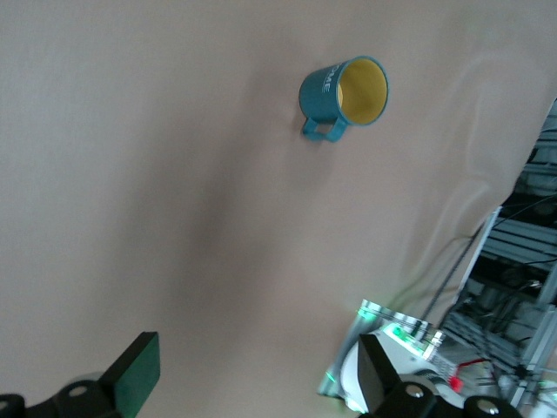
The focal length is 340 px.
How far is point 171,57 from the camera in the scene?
0.389 metres

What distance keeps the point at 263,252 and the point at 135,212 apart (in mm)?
185

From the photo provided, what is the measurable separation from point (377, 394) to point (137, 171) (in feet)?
1.194

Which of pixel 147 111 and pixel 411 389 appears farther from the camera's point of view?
pixel 147 111

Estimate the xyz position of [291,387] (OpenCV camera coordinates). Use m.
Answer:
(0.019, 0.300, 0.578)

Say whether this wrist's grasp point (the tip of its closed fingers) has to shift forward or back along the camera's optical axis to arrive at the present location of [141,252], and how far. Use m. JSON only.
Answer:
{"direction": "forward", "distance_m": 0.254}

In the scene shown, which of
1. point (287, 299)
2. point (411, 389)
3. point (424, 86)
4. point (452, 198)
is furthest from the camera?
point (452, 198)

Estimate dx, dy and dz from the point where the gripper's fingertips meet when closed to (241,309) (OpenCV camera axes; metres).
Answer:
(-0.049, 0.081, 0.336)

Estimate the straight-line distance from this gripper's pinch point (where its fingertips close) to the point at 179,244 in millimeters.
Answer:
301

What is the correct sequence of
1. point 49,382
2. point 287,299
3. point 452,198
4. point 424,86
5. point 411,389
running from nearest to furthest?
point 411,389, point 49,382, point 287,299, point 424,86, point 452,198

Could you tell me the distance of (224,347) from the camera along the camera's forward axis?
0.501 metres

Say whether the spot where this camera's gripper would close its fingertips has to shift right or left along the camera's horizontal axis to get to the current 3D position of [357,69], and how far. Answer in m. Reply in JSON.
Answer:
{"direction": "right", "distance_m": 0.107}

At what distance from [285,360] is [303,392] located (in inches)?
3.35

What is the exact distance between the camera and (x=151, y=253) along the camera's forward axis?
1.392 ft

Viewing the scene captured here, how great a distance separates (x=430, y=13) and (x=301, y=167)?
0.341 meters

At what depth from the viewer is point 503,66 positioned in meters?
0.658

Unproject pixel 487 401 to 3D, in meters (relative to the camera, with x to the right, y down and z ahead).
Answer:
(0.059, 0.054, 0.096)

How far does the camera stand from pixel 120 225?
40.1cm

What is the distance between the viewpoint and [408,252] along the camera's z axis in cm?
64.2

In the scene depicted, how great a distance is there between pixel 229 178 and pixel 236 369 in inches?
11.67

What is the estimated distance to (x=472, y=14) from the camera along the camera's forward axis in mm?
591

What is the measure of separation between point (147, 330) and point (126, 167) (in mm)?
214

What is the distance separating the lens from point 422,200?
631 mm

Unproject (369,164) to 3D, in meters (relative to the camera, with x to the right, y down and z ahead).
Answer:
(0.145, -0.080, 0.555)

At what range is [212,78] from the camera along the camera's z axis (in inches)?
16.33

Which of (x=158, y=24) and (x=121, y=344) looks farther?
(x=121, y=344)

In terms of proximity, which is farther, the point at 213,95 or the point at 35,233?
the point at 213,95
